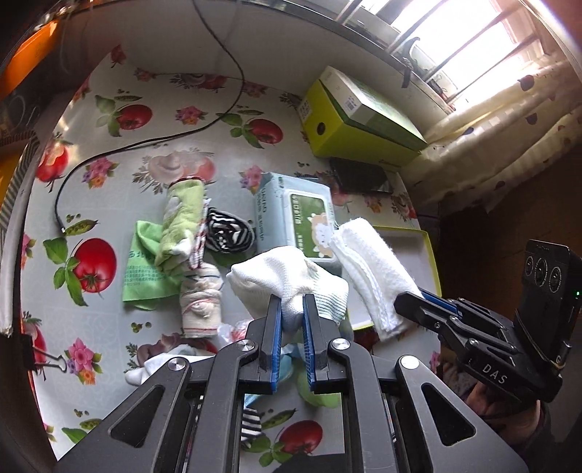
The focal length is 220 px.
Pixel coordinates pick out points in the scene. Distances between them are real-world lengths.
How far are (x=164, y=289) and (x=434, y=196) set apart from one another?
2.264 feet

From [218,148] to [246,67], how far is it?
223 mm

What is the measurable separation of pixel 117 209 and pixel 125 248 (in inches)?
2.19

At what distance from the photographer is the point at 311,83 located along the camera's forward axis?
0.42 meters

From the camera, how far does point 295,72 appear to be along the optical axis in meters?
0.38

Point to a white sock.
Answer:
[287, 277]

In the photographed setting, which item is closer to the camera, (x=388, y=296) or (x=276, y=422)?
(x=388, y=296)

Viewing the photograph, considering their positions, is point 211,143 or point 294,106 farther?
point 294,106

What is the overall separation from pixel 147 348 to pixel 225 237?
0.17 meters

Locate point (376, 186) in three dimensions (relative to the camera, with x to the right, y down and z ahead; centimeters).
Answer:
(18.9, -12.5, 44.9)

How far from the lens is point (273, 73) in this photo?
381mm

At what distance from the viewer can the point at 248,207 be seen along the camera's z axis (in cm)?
30.9

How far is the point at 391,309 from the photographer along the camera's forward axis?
0.15 metres

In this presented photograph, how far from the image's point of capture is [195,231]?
21.2 cm

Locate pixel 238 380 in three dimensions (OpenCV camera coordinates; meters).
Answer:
(-0.017, 0.045, 0.063)

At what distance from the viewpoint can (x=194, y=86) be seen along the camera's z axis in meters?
0.34

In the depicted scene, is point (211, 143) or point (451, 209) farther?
point (451, 209)

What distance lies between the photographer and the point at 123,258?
0.21 m
